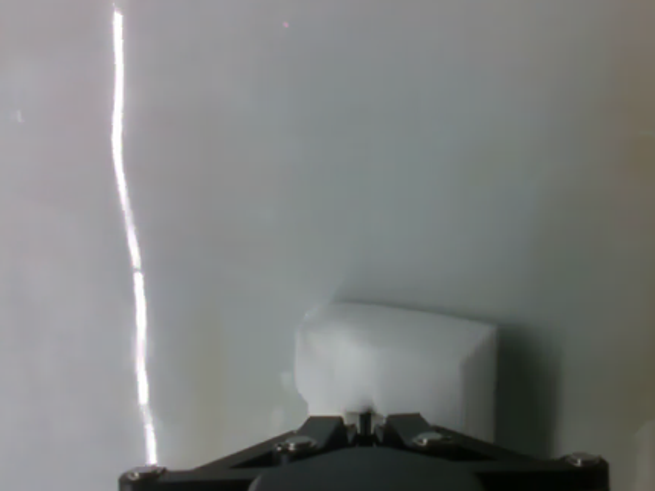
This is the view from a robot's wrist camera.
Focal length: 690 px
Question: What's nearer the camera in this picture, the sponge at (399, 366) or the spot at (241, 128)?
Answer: the sponge at (399, 366)

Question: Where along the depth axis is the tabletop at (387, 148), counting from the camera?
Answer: 0.248 m

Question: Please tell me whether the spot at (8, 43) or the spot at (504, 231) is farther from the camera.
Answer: the spot at (8, 43)

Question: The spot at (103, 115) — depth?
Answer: 0.289 m

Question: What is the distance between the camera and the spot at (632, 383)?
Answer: 0.230 m

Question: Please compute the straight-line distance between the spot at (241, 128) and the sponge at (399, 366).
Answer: 0.110 m

